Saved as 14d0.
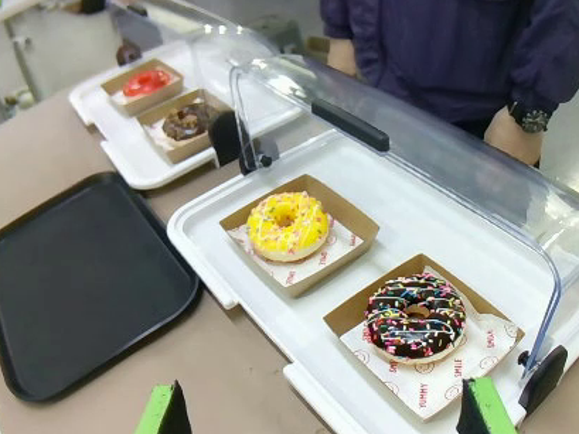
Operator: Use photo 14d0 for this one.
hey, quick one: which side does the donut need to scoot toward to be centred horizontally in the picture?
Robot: left
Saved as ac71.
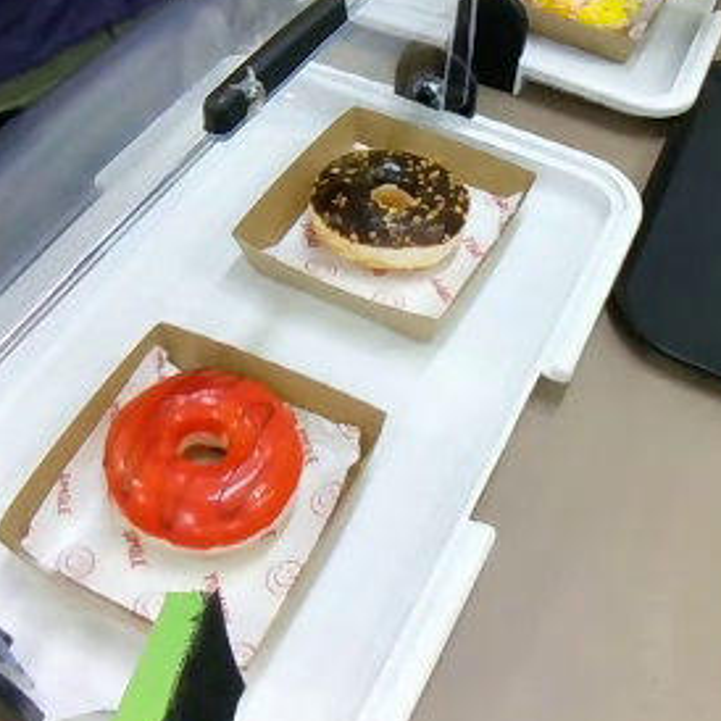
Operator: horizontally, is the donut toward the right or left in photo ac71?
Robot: left
